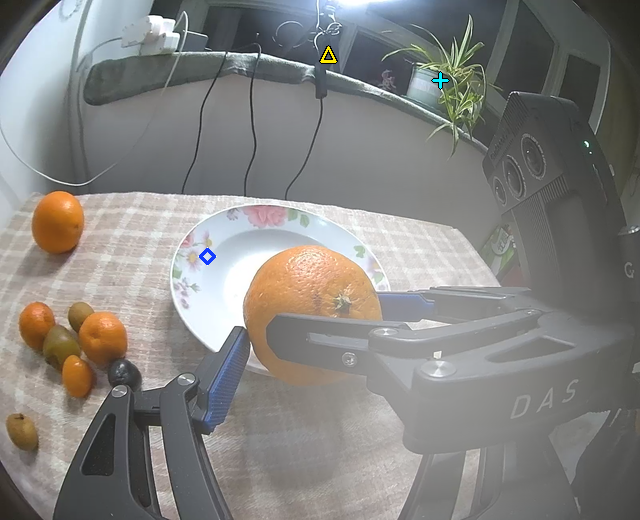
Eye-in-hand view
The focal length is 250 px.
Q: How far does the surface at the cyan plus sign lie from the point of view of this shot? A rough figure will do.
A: 37 centimeters from the camera.
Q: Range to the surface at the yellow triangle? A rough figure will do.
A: 81 centimeters.
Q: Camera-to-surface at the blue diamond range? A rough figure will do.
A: Looks like 19 centimeters.
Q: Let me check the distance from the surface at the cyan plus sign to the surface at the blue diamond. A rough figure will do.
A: roughly 56 centimeters
